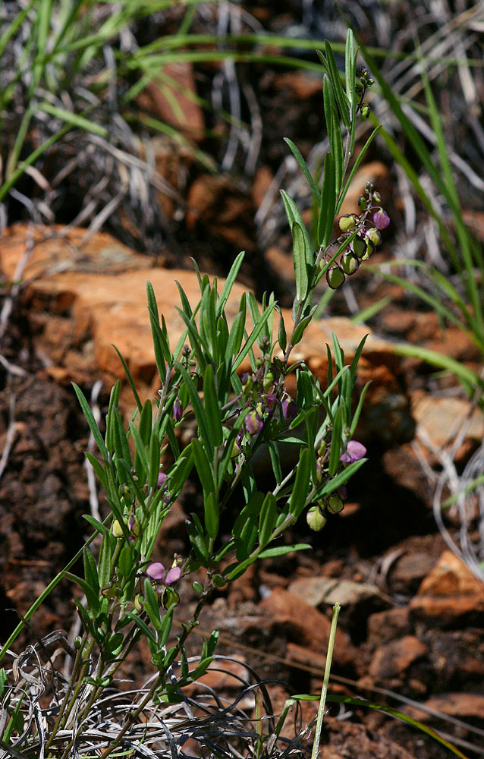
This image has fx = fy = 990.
What's the range from the camera to the green leaf at <327, 203>? Measure in centimetres. Digits only.

27.6

Depth estimate for the narrow lanceolate leaf at <156, 332>, please. Measure in centimetres. Digits only.

27.4

How far apart are the green leaf at <327, 203> and the narrow lanceolate leaf at <156, 332> in real space, point to point? Measure in centimetres. Digits only.

6.0

How far off is the flower cluster at <362, 236> from whoever took this picture? Measure in centimetres. Digits only.

28.1

